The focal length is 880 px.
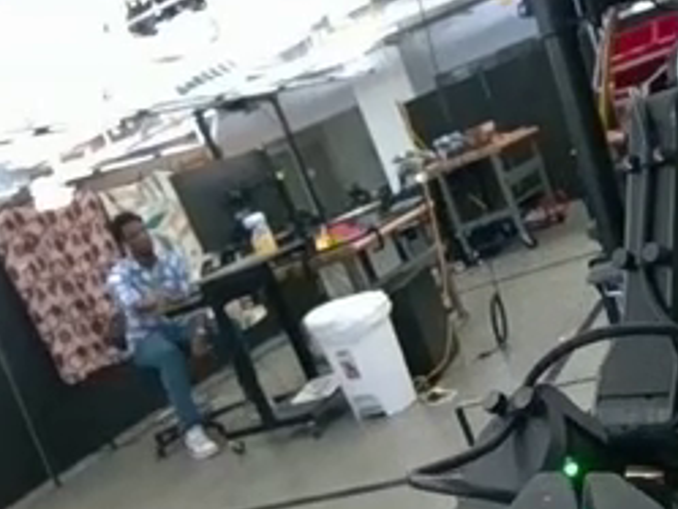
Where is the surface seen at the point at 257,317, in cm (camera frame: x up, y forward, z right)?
(-34.7, 492.8, -42.1)

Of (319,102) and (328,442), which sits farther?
(319,102)

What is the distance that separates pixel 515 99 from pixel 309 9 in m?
1.303

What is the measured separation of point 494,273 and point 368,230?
1040mm

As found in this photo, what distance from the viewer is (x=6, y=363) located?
5.413 m

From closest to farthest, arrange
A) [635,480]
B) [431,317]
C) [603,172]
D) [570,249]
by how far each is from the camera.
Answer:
1. [635,480]
2. [603,172]
3. [431,317]
4. [570,249]

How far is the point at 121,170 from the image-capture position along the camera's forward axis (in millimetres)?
5693

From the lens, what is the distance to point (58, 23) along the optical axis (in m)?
5.420

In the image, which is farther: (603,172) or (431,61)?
(431,61)

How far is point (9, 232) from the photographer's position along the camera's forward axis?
549.7cm

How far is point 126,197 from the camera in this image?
561.0cm

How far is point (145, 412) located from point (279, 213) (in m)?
1.966

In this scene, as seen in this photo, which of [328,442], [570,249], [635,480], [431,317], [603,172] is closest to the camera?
[635,480]

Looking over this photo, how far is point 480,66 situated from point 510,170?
2.055 feet

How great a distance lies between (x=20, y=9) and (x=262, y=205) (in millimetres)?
1751

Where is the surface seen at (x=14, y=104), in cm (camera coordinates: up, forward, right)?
(83.5, 558.8, -181.3)

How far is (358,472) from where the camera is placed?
12.273 ft

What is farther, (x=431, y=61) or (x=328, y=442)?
(x=431, y=61)

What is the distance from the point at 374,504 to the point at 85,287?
290.4 centimetres

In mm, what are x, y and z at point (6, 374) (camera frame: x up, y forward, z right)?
(-706, 5417, -1871)

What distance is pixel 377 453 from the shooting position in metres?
3.871

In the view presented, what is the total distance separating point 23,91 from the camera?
556.8cm

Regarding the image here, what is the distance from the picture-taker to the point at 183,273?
15.774ft
